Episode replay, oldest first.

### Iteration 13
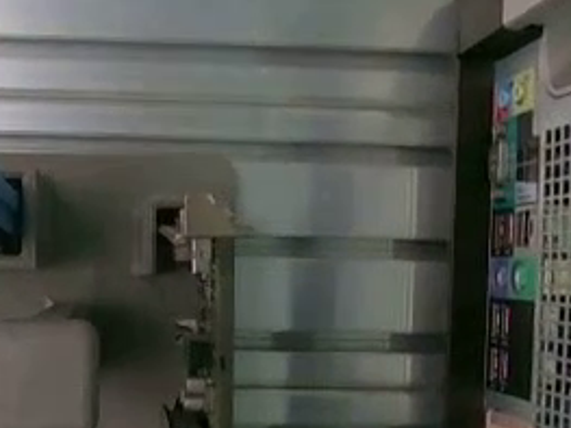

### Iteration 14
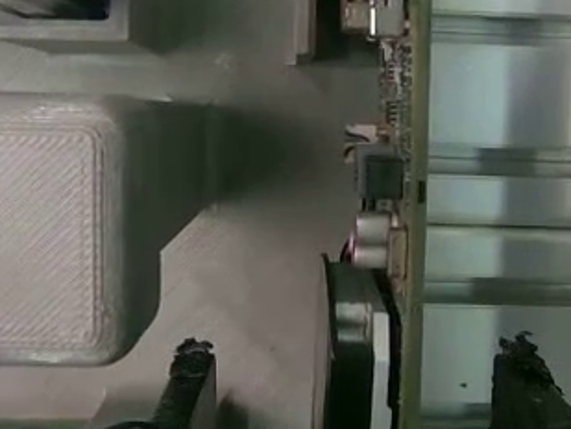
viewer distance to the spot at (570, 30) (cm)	21.1
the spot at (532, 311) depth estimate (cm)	22.4
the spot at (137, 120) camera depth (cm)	7.9
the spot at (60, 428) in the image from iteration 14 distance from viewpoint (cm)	22.2
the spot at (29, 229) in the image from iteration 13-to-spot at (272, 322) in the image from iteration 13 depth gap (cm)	5.9
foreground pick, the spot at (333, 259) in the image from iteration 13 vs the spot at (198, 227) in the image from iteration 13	spot at (198, 227) in the image from iteration 13
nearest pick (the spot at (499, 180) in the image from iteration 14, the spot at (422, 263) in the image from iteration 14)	spot at (422, 263) in the image from iteration 14
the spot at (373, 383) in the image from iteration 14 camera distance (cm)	14.3
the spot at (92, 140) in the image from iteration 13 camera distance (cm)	35.4
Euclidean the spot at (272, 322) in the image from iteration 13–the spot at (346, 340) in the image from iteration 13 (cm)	3.2
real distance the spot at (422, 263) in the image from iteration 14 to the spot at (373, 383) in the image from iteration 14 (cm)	2.5
